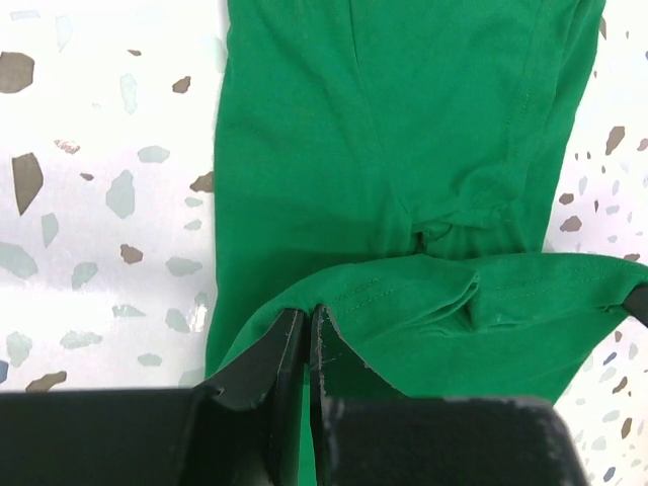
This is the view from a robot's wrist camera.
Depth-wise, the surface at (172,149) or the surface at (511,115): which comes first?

surface at (172,149)

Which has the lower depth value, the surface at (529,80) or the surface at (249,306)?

surface at (249,306)

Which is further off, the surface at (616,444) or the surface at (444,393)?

surface at (616,444)

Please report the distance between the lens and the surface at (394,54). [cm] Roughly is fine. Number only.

21

